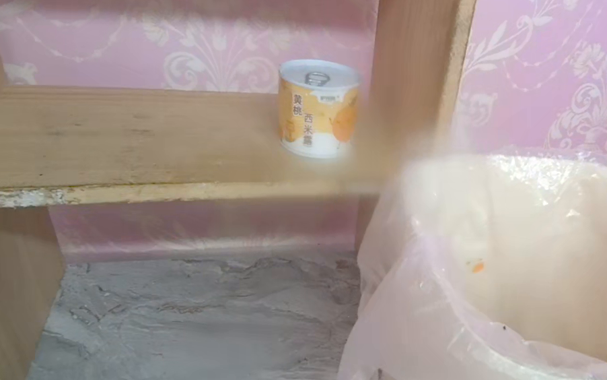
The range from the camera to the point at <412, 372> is nineteen centimetres.
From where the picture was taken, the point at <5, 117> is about forty-six centimetres away.
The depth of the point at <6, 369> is forty-six centimetres.
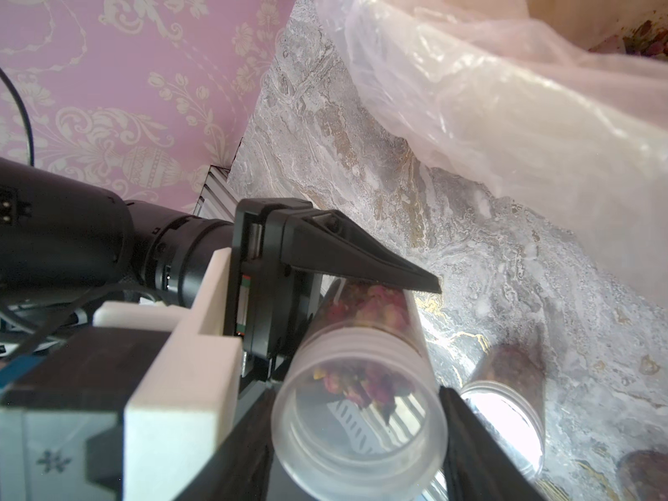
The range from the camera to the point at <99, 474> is seven centimetres.
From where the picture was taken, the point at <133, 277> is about eighteen centimetres away.
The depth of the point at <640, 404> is twenty-three centimetres.
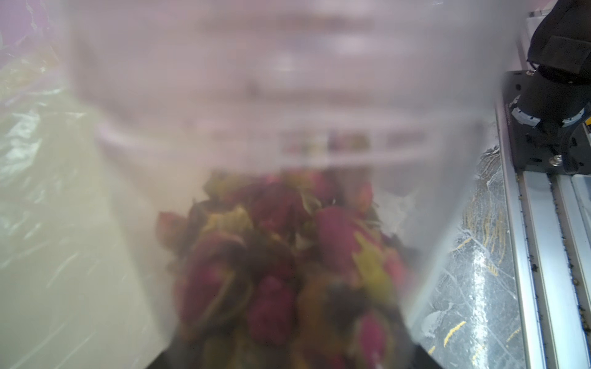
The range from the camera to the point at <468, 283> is twenty-two centimetres.
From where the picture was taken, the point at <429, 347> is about twenty centimetres away.
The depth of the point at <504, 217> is twenty-five centimetres.
